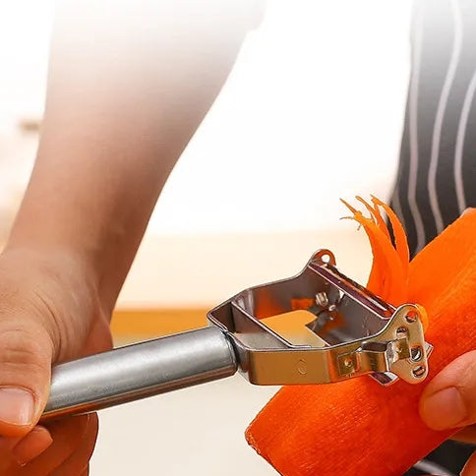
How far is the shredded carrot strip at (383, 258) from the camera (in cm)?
68.3
